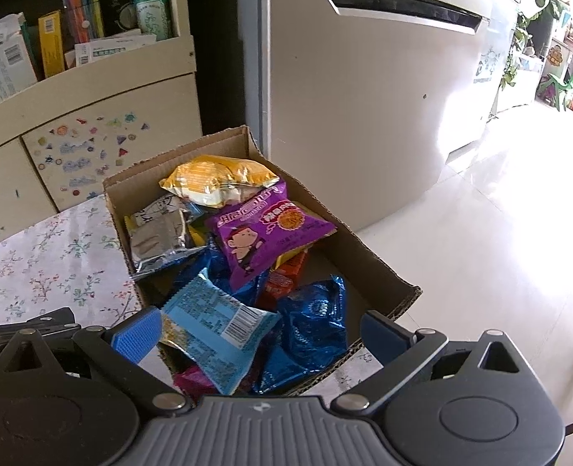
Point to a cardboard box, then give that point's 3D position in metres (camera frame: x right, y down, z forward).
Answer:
(379, 263), at (0.084, 0.026, 0.268)

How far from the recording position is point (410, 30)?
0.41 m

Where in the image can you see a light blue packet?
(216, 325)

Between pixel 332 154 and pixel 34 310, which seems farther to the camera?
pixel 332 154

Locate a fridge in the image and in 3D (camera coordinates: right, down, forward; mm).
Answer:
(354,79), at (107, -233, 425)

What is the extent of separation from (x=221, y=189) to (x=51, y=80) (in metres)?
0.29

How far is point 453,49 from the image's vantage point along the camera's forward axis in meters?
0.50

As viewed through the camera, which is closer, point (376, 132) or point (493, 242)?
point (376, 132)

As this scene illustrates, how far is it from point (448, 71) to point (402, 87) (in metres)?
0.17

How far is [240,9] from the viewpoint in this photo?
36.7cm

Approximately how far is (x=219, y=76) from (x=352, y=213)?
0.40 m

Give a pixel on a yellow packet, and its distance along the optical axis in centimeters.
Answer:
(216, 179), 27.5 centimeters

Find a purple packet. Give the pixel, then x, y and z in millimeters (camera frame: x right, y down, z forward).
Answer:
(267, 229), at (-16, -3, 253)

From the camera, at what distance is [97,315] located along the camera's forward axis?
28.7 cm

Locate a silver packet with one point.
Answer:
(158,242)

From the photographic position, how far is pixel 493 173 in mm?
1074

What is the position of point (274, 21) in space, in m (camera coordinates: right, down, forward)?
(-0.009, -0.252, 0.307)

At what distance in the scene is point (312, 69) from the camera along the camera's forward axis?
379 mm

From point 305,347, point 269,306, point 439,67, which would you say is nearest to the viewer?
point 305,347

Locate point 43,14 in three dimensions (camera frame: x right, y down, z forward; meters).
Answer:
(-0.334, -0.317, 0.251)

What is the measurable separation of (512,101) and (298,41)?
2.11 meters

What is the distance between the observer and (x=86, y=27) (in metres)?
0.31

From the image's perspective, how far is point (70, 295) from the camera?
30.0 centimetres
